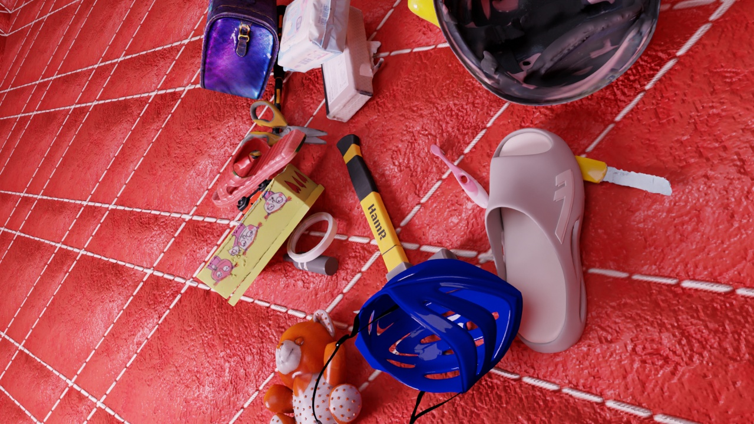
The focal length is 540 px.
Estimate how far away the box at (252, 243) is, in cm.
88.6
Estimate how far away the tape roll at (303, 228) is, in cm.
87.0
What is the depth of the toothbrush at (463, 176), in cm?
73.7
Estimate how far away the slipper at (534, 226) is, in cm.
61.2
